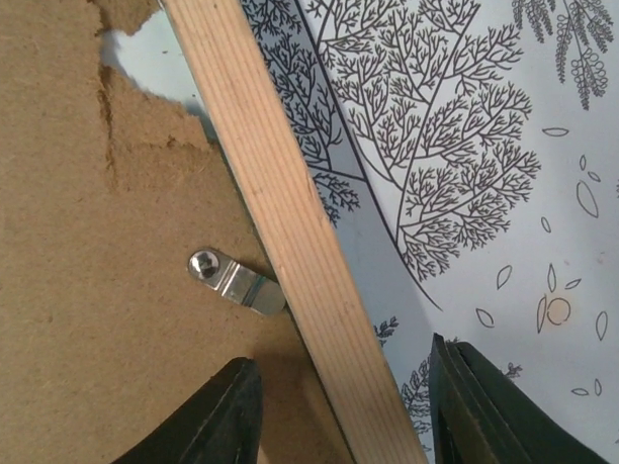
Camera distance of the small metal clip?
9.9 centimeters
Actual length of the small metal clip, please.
2.4 centimeters
